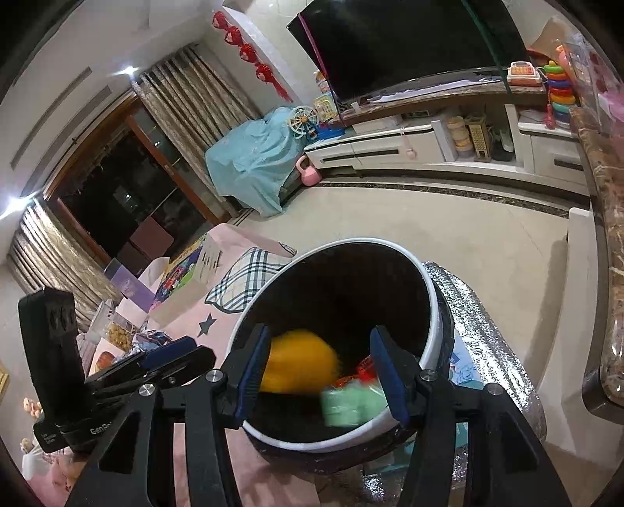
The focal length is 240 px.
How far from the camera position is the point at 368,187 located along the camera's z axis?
1.432 m

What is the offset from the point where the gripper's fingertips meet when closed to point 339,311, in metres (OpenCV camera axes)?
(0.027, 0.017, 0.164)

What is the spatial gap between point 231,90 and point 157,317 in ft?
9.312

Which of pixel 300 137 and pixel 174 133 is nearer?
pixel 300 137

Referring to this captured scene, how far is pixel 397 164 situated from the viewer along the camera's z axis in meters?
1.201

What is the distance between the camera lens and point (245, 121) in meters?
2.367

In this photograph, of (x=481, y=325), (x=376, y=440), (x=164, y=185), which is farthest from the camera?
(x=164, y=185)

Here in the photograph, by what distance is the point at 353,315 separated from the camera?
11.49 inches

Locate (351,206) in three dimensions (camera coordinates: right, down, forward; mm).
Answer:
(203, -365, 1391)

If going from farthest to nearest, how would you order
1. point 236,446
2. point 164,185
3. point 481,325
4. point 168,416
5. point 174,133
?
point 164,185 > point 174,133 > point 481,325 > point 236,446 > point 168,416

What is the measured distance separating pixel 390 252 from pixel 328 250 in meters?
0.074

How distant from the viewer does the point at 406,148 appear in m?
1.059

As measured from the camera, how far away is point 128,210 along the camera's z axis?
2.744 metres

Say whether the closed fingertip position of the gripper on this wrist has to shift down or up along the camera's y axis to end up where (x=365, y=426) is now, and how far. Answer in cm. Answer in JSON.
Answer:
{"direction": "down", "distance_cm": 5.2}

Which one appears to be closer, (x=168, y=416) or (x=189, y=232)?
(x=168, y=416)

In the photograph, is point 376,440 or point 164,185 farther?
point 164,185

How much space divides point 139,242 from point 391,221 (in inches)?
152.17

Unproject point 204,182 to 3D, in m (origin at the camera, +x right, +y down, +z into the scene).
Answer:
(-1.259, -0.949, 2.351)

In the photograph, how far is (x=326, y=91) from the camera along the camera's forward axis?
1.461m

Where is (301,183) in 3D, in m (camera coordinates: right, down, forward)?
(-0.132, -0.722, 1.970)

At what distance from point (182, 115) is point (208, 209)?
120.9 centimetres

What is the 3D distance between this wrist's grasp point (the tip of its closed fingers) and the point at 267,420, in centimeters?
11.0

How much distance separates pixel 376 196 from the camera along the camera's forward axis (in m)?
1.310

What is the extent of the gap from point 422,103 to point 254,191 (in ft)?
4.662

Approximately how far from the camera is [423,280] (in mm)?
164

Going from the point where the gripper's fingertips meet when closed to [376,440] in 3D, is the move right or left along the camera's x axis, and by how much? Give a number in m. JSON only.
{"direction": "right", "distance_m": 0.036}

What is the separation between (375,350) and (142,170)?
3.881 meters
